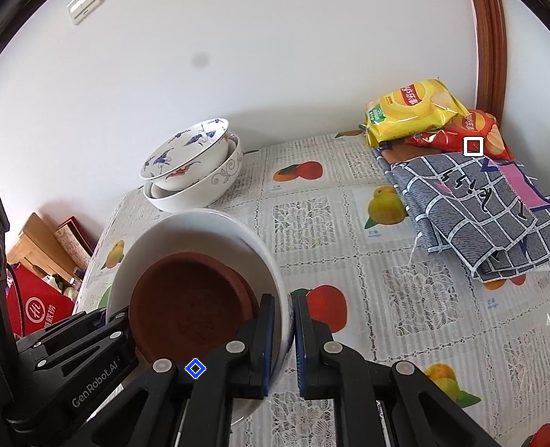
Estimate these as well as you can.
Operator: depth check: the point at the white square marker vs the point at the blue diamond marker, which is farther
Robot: Farther: the point at the white square marker
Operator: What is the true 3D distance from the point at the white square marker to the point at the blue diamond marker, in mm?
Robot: Roughly 440 mm in a straight line.
